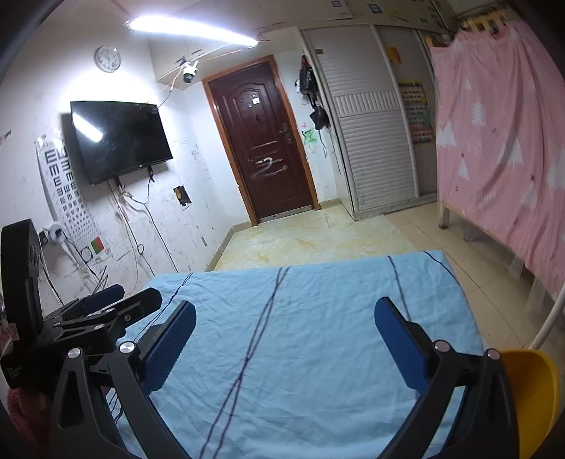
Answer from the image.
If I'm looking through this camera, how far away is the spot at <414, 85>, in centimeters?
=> About 147.8 cm.
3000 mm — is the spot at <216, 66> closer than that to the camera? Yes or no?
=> yes
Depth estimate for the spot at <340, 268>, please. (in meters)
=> Approximately 0.301 m.
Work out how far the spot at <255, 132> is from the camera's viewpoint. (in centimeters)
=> Roughly 236.2 cm from the viewpoint.
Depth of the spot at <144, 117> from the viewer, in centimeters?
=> I'd say 122.3 cm.
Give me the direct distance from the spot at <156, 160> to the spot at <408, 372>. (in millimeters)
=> About 1799 mm.
